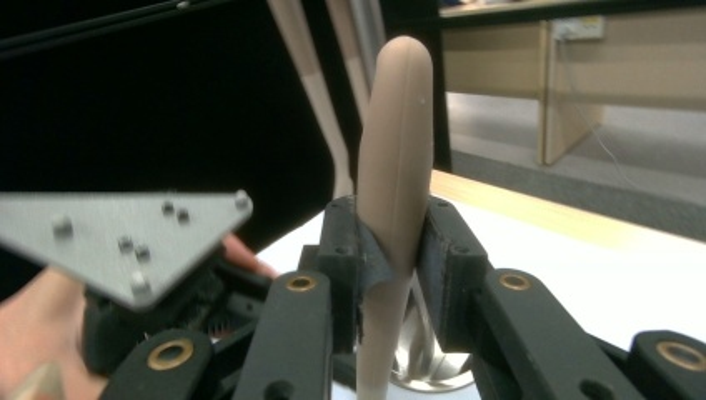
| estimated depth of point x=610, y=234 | 0.452 metres |
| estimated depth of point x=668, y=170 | 1.580 metres |
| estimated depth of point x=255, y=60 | 1.085 metres |
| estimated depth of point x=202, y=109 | 1.019 metres |
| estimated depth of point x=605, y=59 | 1.408 metres |
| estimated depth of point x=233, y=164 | 1.078 metres |
